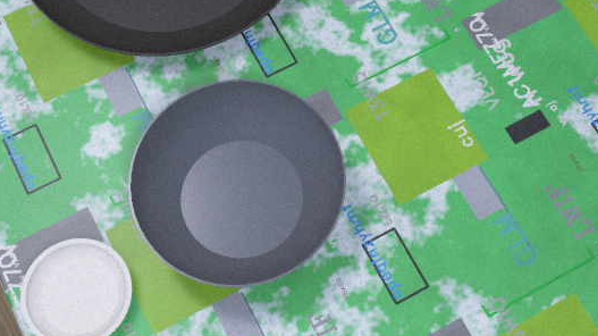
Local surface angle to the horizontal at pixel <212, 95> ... 69°
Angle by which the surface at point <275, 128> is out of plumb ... 41°
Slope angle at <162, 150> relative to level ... 56°
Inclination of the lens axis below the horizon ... 72°
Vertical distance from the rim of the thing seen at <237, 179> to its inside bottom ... 3.9 cm
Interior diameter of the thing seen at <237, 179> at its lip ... 12.5 cm
